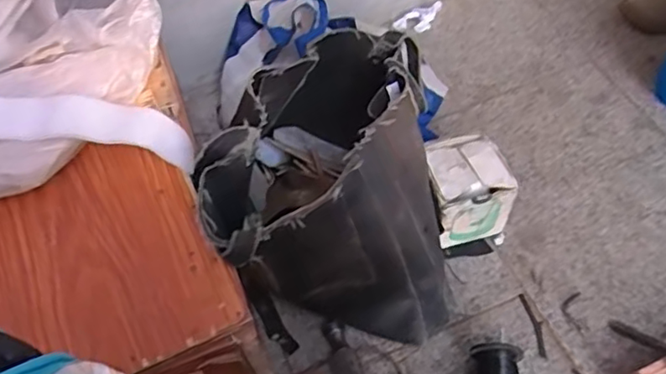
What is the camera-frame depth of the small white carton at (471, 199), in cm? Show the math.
Opposite edges: (473, 134), (472, 241)
Actual size across the view ≈ 13.8 cm
Apparent size = √((473 - 472)² + (241 - 134)²) = 107 px
Focal length ≈ 600 px
Depth = focal length · actual size / apparent size = 600 · 13.8 / 107 = 77.4 cm
